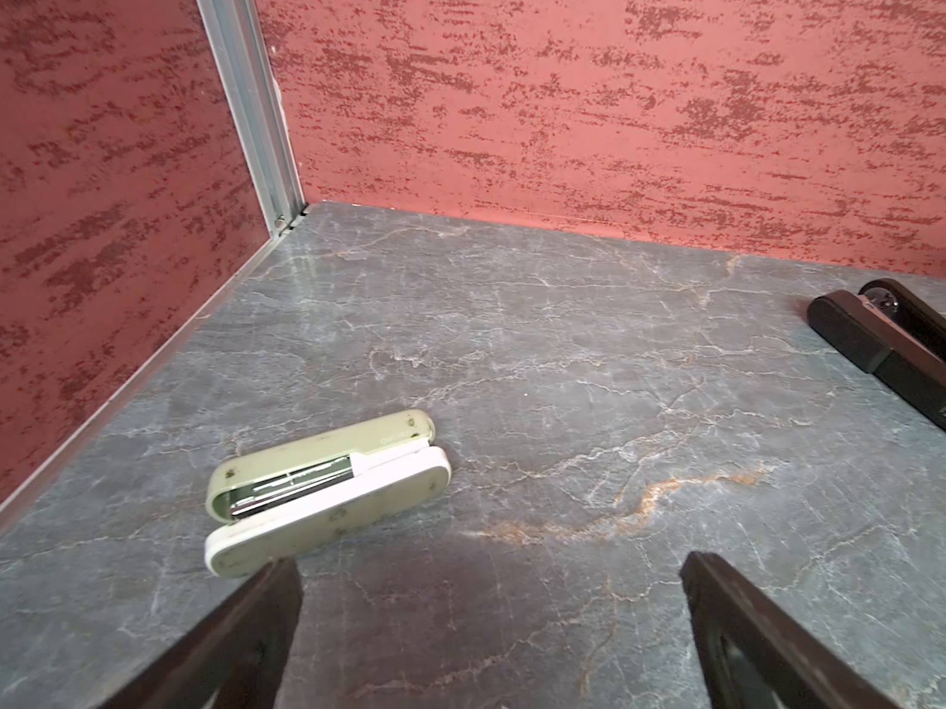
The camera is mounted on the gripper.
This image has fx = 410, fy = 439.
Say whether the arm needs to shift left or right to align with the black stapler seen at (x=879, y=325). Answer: right
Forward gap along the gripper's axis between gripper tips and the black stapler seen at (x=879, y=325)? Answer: ~8.1 in
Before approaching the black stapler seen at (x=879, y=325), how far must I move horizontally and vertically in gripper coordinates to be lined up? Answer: 11.1 in right / 1.3 in down
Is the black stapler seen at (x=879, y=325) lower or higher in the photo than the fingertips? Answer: higher
